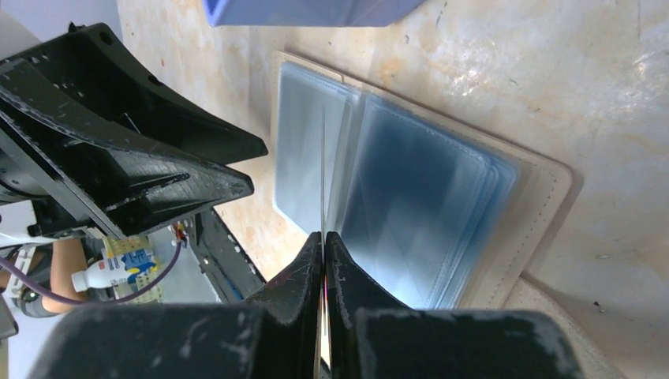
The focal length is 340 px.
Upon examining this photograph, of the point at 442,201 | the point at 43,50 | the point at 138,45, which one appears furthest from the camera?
the point at 138,45

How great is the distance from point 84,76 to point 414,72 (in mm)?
181

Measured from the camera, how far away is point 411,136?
13.2 centimetres

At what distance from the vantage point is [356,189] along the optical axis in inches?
6.44

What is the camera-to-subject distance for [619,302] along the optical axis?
0.10 m

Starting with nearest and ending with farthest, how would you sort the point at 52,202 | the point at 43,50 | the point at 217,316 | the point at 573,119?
the point at 217,316 → the point at 573,119 → the point at 43,50 → the point at 52,202

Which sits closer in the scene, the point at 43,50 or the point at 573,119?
the point at 573,119

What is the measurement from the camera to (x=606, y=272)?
96mm

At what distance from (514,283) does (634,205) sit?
0.146 ft

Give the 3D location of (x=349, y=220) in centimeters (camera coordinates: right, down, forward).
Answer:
(0.8, 1.5, 17.2)

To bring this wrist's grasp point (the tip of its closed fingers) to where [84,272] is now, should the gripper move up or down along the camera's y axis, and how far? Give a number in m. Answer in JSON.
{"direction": "down", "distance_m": 0.155}

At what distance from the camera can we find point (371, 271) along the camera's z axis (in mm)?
167

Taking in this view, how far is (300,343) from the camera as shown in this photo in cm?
4.5

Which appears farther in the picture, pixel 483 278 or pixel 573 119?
pixel 483 278

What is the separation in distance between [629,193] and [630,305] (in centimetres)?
3.2

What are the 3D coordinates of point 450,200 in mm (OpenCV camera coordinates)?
(42, 3, 122)

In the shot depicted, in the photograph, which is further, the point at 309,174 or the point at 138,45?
the point at 138,45

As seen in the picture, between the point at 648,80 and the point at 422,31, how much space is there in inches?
2.74

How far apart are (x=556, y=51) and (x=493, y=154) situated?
3.3 cm

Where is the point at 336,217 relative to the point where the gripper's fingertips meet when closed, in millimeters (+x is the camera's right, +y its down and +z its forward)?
(5, -7, 32)

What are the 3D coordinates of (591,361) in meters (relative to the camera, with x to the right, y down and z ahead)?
(0.080, 0.053, 0.105)

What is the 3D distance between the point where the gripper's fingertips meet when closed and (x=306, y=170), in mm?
54

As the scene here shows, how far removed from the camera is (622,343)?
0.10 metres

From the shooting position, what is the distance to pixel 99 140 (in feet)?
0.53

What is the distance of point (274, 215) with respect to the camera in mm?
260

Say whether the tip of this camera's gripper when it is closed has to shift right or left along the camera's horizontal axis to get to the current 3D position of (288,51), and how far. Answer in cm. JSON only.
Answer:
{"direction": "left", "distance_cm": 2.3}

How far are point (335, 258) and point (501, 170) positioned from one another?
0.06m
